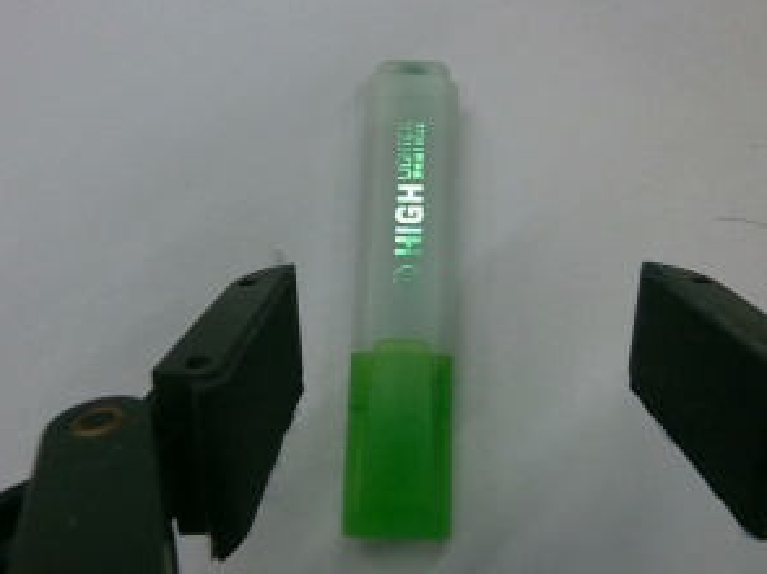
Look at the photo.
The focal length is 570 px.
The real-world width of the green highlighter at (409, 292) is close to 2.5 cm.
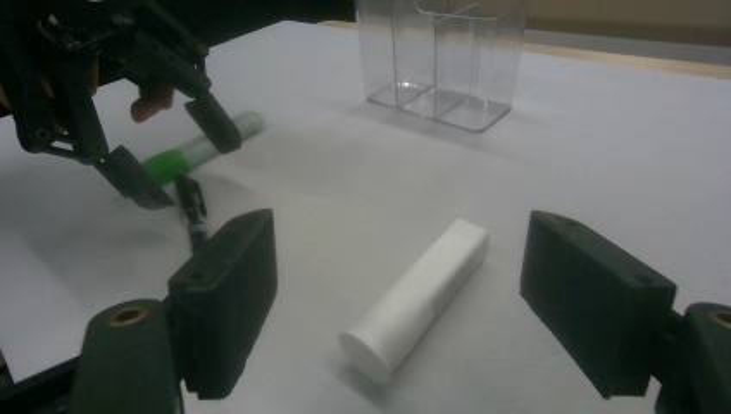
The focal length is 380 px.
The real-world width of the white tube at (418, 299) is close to 2.3 cm.
